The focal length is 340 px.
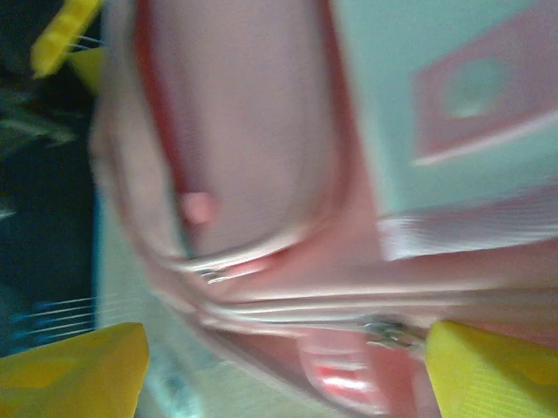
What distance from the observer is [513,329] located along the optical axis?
3.25 inches

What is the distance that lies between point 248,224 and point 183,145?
0.064 metres

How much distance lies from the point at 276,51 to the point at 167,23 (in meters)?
0.089

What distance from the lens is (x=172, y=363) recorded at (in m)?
0.389

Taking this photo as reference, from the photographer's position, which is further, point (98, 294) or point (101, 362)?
point (98, 294)

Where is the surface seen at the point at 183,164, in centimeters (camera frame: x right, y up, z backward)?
(-4.9, 2.4, -17.3)

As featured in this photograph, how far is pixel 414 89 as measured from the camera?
0.298 feet

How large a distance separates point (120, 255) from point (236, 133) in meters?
0.489

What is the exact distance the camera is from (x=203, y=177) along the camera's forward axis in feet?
0.530

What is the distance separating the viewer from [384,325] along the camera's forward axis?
0.106 metres

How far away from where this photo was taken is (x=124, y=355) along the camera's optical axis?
0.267ft

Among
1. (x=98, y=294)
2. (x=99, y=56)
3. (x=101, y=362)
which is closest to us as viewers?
(x=101, y=362)

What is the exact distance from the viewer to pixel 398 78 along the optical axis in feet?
0.308

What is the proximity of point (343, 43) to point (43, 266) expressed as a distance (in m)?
0.780

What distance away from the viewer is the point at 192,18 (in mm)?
166

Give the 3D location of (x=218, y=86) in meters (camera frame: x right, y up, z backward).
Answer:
(-0.028, 0.057, -0.154)

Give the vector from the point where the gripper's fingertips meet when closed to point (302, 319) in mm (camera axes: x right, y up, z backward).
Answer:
(7, -5, -33)

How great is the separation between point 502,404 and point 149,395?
489 mm

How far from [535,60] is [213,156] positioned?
0.396 ft

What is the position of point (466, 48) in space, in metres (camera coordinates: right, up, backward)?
(0.045, 0.040, -0.082)

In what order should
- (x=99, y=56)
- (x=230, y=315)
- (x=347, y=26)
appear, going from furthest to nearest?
(x=99, y=56)
(x=230, y=315)
(x=347, y=26)

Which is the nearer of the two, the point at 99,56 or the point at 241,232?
the point at 241,232

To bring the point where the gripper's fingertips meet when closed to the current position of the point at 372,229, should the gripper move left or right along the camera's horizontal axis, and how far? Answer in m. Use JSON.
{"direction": "right", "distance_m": 0.027}

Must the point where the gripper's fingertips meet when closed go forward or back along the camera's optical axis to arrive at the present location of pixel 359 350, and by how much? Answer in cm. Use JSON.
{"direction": "forward", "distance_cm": 2.3}

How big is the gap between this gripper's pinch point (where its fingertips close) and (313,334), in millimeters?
38

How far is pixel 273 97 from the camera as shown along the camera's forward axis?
0.425ft

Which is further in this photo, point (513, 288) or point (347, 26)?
point (347, 26)
